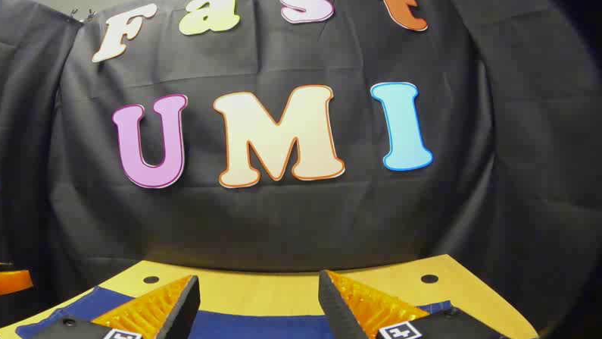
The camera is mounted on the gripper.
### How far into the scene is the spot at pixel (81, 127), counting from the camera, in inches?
25.8 inches

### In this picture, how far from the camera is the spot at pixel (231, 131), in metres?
0.712 metres

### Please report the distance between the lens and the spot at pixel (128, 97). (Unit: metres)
0.674 metres

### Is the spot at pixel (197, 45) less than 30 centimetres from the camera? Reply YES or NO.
NO

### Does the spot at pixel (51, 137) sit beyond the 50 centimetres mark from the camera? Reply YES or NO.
YES

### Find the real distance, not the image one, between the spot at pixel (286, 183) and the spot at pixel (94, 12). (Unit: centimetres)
133.4 centimetres

